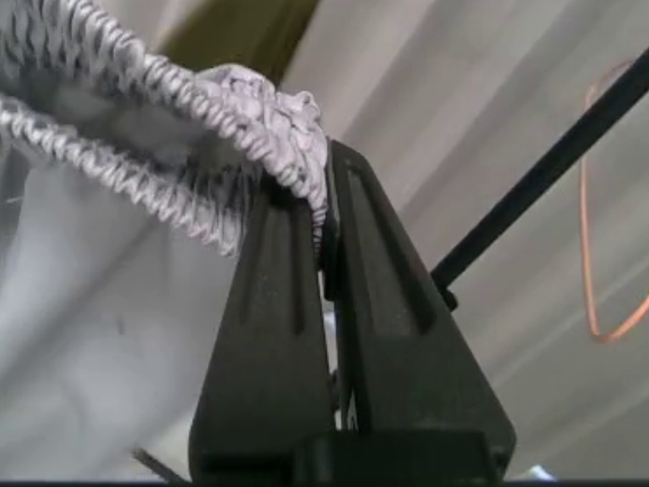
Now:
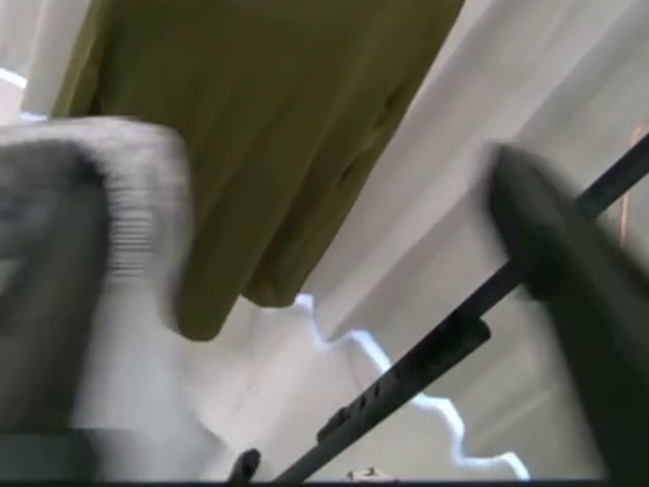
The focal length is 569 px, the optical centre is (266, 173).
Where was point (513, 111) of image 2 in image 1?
[476, 86]
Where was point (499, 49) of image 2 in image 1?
[460, 26]
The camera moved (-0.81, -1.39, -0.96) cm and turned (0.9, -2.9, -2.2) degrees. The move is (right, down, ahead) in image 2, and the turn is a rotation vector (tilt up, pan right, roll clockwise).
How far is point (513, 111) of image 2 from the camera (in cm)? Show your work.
Same point in image 1: (476, 86)
Lens distortion: small
With the camera's turn undone = (476, 86) rotated by (-0.9, 2.9, 2.2) degrees = (512, 102)
Disparity in y = 102 − 111 = -9 px, too small to triangulate
Depth by eye ≈ 103.4 cm
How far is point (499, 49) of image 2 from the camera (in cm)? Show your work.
Same point in image 1: (460, 26)
Lens distortion: small
With the camera's turn undone = (460, 26) rotated by (-0.9, 2.9, 2.2) degrees = (497, 41)
Disparity in y = 41 − 49 = -8 px, too small to triangulate
Depth by eye ≈ 100.9 cm
